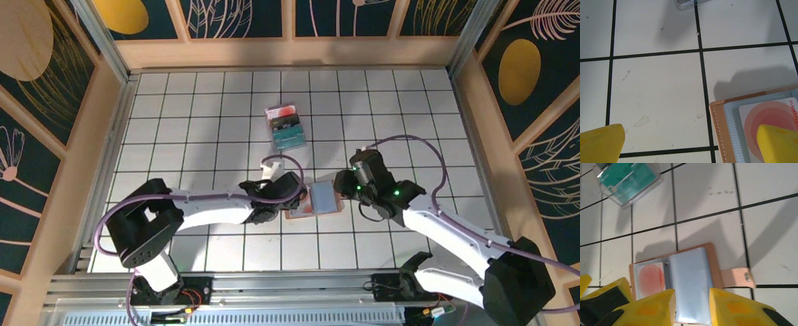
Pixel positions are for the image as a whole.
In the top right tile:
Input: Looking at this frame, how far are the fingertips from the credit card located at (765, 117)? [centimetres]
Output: About 7.2 centimeters.
